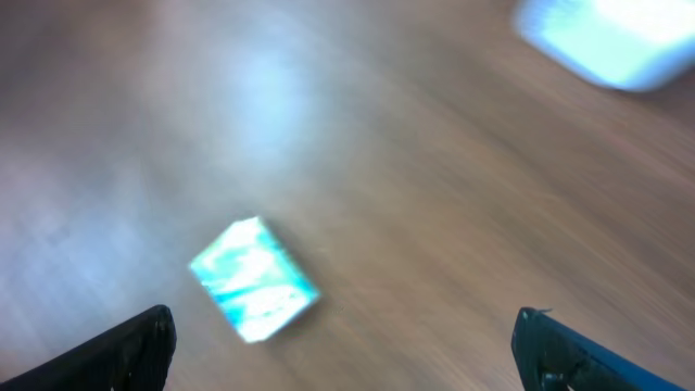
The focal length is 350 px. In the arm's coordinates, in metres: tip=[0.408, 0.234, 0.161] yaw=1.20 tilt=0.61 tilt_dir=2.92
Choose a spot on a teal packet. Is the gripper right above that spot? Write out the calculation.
Teal packet: pixel (262, 291)
Going straight down, the gripper lands at: (368, 280)
Error right in the picture ≈ -0.076 m
Error up in the picture ≈ -0.007 m
Picture right, in the arm's axes = (cos(yaw), sin(yaw)) = (cos(1.20), sin(1.20)) = (0.362, 0.932)
Picture up, in the arm's axes = (-sin(yaw), cos(yaw)) = (-0.932, 0.362)
Move = error right × picture right + error up × picture up = -0.076 × (0.362, 0.932) + (-0.007) × (-0.932, 0.362) = (-0.021, -0.073) m
Goal = tip + move = (0.408, 0.234) + (-0.021, -0.073) = (0.387, 0.161) m
Distance to move = √((-0.021)² + (-0.073)²) = 0.076 m
Lined up (within 0.02 m)? 0.076 ≥ 0.02, so no
